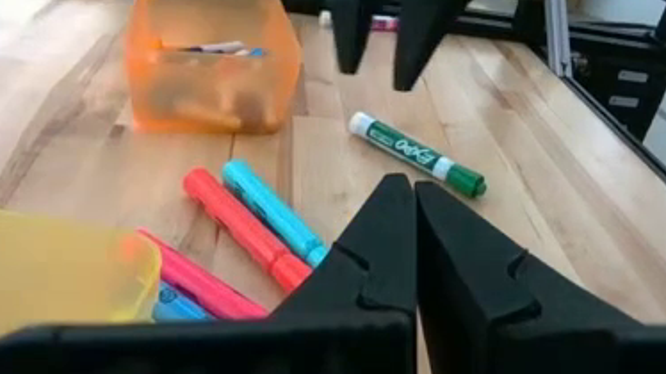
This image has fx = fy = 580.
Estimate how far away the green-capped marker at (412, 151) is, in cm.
45.9
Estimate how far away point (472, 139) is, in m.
0.506
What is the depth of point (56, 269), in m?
0.241
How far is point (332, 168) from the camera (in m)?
0.426
